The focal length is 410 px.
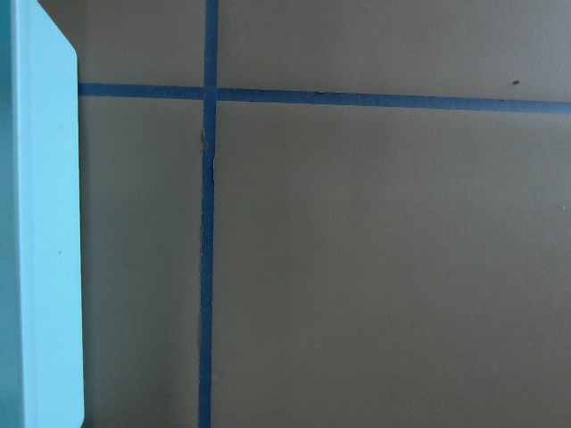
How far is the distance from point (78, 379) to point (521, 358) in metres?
0.363

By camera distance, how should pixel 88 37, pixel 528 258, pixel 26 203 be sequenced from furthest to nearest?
1. pixel 528 258
2. pixel 88 37
3. pixel 26 203

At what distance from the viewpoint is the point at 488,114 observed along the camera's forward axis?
346mm

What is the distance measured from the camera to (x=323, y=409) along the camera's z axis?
13.47 inches

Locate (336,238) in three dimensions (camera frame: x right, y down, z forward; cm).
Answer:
(4.1, 2.1, 33.9)

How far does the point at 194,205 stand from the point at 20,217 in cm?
12.8

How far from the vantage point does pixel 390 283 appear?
0.344 m

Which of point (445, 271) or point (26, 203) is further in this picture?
point (445, 271)

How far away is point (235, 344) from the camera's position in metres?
0.335

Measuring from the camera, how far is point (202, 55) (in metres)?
0.327

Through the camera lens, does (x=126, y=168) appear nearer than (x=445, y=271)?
Yes

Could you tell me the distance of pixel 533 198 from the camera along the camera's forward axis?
0.351 m

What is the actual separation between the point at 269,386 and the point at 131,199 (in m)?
0.188

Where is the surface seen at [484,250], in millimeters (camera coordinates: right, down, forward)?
(168, 32, 350)

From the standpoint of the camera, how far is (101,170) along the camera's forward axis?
0.323m

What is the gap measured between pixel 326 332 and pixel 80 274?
0.660ft

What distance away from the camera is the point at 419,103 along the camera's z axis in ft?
1.120

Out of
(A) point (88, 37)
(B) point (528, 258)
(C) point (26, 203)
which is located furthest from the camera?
(B) point (528, 258)

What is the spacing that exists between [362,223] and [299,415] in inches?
6.60

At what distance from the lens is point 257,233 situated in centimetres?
33.4

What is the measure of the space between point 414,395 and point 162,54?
347 mm

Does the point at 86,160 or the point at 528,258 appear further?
the point at 528,258

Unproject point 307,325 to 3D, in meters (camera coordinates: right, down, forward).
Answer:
(0.017, 0.093, 0.339)
